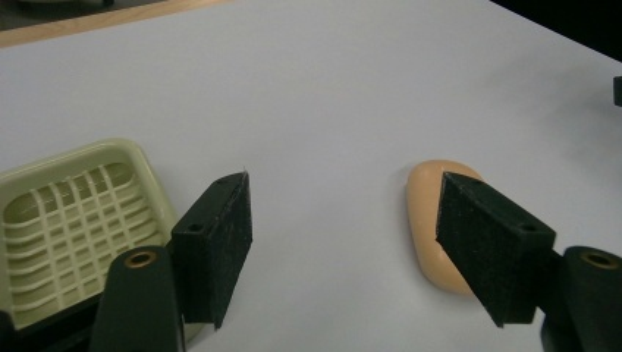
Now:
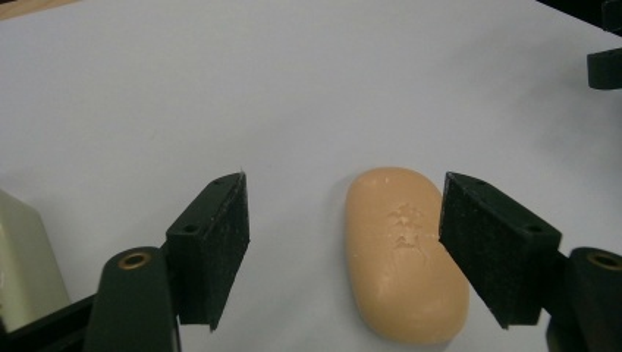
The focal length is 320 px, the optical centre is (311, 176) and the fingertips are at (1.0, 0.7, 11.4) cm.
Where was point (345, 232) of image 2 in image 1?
[408, 207]
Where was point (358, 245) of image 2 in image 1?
[421, 215]
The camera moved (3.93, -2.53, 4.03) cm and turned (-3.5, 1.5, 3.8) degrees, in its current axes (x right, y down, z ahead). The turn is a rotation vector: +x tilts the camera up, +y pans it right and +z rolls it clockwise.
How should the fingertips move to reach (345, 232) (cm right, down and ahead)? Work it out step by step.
Match in image 1: (408, 207)
Lens distortion: small
Corrected for the turn = (408, 207) rotated by (3.5, -1.5, -3.8) degrees = (400, 181)
Parallax in x = 400 - 345 = 55 px
Pixels from centre = 400 - 311 = 89 px
Depth = (focal length × move right - pixels from centre × move ahead) / parallax = (320 × 3.93 - 89 × 4.03) / 55 = (1257.6 - 358.67) / 55 = 898.93 / 55 = 16.3 cm
Right of the camera = (x - centre x) × depth / focal length = (345 - 311) × 16.3 / 320 = 1.7 cm
Down from the camera = (y - centre y) × depth / focal length = (232 - 176) × 16.3 / 320 = 2.9 cm
Offset = (right, down, depth) - fingertips = (1.7, 2.9, 16.3) - (1.0, 0.7, 11.4) = (0.7, 2.2, 4.9) cm
Would the fingertips close on that exact spot? no
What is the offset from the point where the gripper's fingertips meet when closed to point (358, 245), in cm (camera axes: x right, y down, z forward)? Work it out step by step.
Match in image 1: (421, 215)
Lens distortion: small
Corrected for the turn = (421, 215) rotated by (3.5, -1.5, -3.8) degrees = (413, 188)
Parallax in y = 188 - 245 = -57 px
Pixels from centre = 188 - 176 = 12 px
Depth = (focal length × move down - pixels from centre × move ahead) / parallax = (320 × (-2.53) - 12 × 4.03) / (-57) = (-809.6 - 48.36) / (-57) = -857.96 / (-57) = 15.1 cm
Right of the camera = (x - centre x) × depth / focal length = (358 - 311) × 15.1 / 320 = 2.2 cm
Down from the camera = (y - centre y) × depth / focal length = (245 - 176) × 15.1 / 320 = 3.3 cm
Offset = (right, down, depth) - fingertips = (2.2, 3.3, 15.1) - (1.0, 0.7, 11.4) = (1.2, 2.6, 3.7) cm
Would the fingertips close on that exact spot? no
